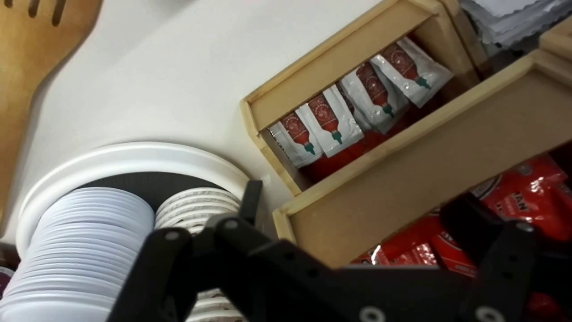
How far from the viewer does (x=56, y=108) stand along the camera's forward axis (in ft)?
0.823

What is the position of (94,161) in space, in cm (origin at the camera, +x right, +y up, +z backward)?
(-15.7, 0.1, -26.6)

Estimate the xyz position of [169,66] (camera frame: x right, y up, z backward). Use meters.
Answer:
(-0.091, 0.073, -0.251)

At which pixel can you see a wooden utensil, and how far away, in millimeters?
[31, 66], 218 millimeters

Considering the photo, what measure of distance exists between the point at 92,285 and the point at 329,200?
174 mm

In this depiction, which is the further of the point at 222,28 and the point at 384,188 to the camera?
the point at 222,28

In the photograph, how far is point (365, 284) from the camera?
8.9 centimetres

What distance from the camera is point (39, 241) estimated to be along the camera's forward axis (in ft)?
0.808

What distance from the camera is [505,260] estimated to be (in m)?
0.090

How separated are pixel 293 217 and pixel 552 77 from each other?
14.4 centimetres

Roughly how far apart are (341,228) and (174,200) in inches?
7.49

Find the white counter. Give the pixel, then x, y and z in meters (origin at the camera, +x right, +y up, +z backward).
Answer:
(178, 89), at (-0.088, 0.059, -0.265)

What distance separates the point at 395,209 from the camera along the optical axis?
156 millimetres

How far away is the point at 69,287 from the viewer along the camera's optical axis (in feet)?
0.716

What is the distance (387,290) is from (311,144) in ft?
0.674

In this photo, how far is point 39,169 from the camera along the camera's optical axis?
0.917 ft

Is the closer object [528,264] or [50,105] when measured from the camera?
[528,264]

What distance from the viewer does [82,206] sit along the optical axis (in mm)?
261

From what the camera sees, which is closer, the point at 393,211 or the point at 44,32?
the point at 393,211
